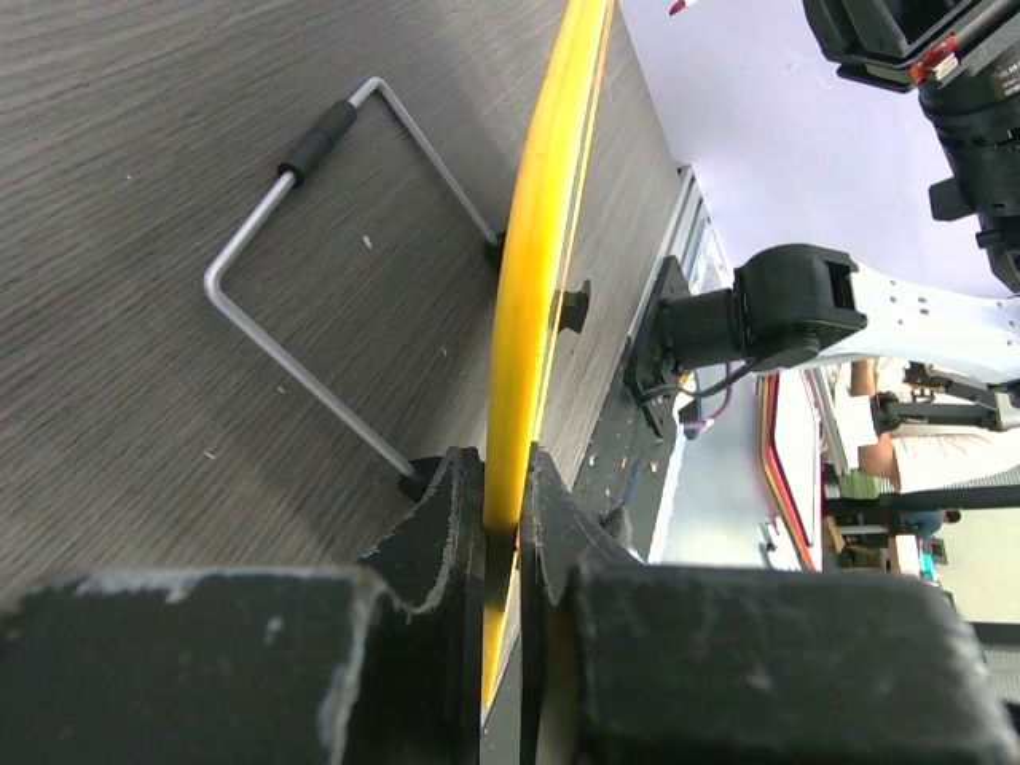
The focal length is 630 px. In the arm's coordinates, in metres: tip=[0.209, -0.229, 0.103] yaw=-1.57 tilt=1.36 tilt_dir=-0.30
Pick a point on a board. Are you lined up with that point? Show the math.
Board: at (558, 144)
Going straight down, the gripper lands at: (263, 498)
Error right in the picture ≈ -0.063 m, ignoring height (the point only appears right of the landing spot because of the viewpoint)
Error up in the picture ≈ 0.022 m
Picture right, in the arm's axes = (cos(yaw), sin(yaw)) = (cos(-1.57), sin(-1.57)) = (0.001, -1.000)
Picture up, in the arm's axes = (-sin(yaw), cos(yaw)) = (1.000, 0.001)
Move = error right × picture right + error up × picture up = -0.063 × (0.001, -1.000) + 0.022 × (1.000, 0.001) = (0.022, 0.063) m
Target = tip + move = (0.209, -0.229) + (0.022, 0.063) = (0.231, -0.166) m
Distance to move = √(0.022² + 0.063²) = 0.067 m
Lined up (within 0.02 m)? 0.067 ≥ 0.02, so no
